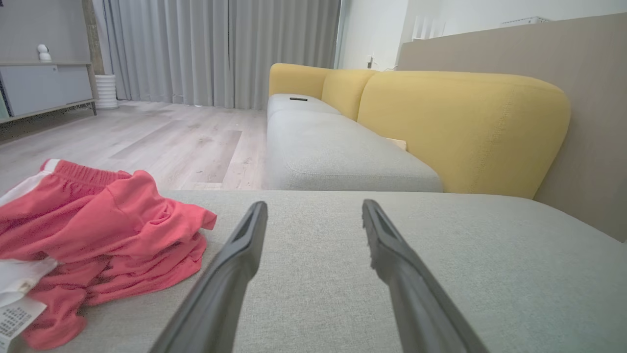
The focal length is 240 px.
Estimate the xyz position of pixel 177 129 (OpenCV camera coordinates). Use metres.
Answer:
(-1.282, -0.542, 2.226)

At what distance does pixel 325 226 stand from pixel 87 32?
12.057 feet

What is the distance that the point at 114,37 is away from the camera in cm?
298.1

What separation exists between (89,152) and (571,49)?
96.20 inches

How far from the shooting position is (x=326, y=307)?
0.807ft

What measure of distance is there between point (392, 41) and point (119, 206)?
2.22m

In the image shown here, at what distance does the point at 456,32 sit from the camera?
1.57 m

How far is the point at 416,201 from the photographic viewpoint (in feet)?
1.64

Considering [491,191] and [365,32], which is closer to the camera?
[491,191]

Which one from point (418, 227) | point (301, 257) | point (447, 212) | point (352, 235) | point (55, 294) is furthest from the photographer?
point (447, 212)

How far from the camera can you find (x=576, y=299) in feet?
0.95

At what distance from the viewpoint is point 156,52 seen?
3.15 metres

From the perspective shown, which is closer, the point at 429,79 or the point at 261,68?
the point at 429,79

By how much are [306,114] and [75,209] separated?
129.4 cm

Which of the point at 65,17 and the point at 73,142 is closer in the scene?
the point at 73,142

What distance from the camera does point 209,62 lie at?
3.33 metres

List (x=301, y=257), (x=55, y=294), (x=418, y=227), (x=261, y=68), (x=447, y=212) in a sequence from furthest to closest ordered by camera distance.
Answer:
(x=261, y=68), (x=447, y=212), (x=418, y=227), (x=301, y=257), (x=55, y=294)

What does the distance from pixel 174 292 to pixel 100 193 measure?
0.12m

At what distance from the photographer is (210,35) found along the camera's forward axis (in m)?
3.19

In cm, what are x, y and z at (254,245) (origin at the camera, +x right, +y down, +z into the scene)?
(-2.0, 2.0, 8.2)

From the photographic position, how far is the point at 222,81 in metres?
3.45

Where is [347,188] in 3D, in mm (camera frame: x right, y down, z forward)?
(100, 5, 716)

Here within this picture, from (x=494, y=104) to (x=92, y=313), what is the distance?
970 millimetres
